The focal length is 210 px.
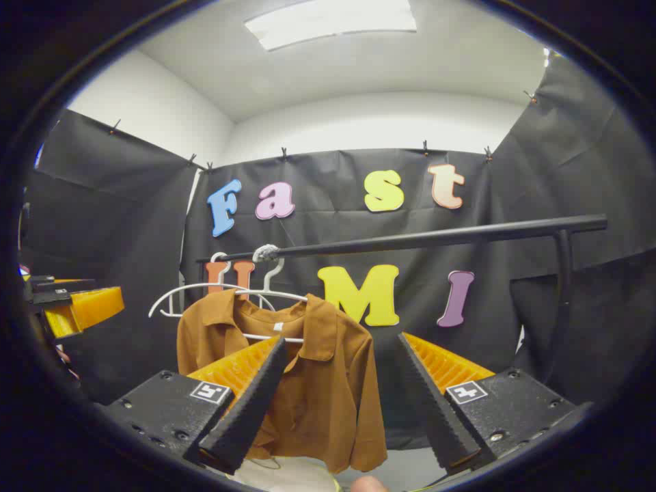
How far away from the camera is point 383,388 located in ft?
2.40

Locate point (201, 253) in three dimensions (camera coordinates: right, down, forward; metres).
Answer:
(-0.674, 0.031, 0.937)

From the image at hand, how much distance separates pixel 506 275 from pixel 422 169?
0.72 meters

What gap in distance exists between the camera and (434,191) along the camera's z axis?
0.83 m

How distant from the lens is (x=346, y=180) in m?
0.94

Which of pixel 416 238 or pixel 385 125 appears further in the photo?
pixel 385 125

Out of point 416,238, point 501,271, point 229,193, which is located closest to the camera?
point 416,238

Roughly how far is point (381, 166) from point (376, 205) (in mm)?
241

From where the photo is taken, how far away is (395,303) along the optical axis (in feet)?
2.68

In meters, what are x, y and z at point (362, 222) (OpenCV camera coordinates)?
(0.151, -0.119, 0.904)

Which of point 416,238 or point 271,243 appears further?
point 271,243

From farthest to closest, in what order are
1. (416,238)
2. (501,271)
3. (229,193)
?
(229,193), (501,271), (416,238)

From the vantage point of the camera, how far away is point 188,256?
91.3cm

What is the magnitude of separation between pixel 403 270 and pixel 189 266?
1.07 meters

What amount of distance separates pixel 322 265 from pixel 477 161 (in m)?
1.04

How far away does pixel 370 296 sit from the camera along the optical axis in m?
0.84

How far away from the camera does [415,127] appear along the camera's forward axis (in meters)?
0.93

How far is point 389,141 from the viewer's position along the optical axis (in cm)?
95.2

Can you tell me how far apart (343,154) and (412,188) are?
393 mm

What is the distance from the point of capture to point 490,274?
0.72m

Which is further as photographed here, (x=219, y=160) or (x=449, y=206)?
(x=219, y=160)

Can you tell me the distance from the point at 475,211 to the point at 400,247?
83.5 centimetres

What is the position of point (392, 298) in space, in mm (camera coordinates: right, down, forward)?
(270, 249, 814)
